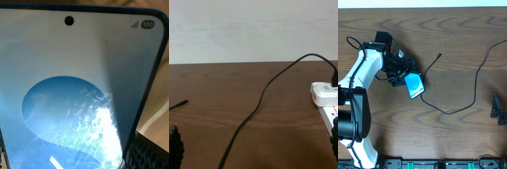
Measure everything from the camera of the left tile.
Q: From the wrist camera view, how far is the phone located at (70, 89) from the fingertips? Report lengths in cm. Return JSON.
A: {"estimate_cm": 4.0}
